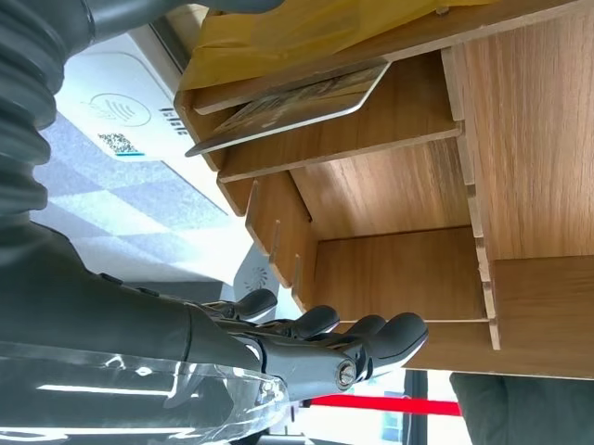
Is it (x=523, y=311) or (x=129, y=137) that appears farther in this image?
(x=129, y=137)

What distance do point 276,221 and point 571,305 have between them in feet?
0.495

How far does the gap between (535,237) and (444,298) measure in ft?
0.189

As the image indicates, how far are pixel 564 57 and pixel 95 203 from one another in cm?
249.5

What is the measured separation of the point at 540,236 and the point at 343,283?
0.342 ft

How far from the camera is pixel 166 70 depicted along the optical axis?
196 mm

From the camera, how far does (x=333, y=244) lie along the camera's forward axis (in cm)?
23.8

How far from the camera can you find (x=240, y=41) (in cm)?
15.5

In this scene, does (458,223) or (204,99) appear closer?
(204,99)

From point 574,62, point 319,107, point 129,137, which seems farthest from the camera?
point 129,137

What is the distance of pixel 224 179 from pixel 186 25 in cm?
8.8

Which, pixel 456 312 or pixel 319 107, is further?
pixel 456 312

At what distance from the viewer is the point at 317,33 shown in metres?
0.137

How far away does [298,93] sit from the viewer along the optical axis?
0.423 feet

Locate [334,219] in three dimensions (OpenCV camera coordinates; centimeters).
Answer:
(2.2, -0.2, 22.9)

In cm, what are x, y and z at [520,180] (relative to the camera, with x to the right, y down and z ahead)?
(10.3, -1.9, 17.9)

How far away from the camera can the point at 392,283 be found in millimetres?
209

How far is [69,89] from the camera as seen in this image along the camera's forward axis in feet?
0.696

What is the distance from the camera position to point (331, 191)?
0.711ft

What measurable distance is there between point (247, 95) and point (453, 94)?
6.9cm

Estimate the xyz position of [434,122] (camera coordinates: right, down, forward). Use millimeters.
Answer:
(45, -33, 129)

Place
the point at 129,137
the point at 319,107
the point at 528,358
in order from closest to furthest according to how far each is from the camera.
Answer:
1. the point at 319,107
2. the point at 528,358
3. the point at 129,137

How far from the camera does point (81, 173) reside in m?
2.023
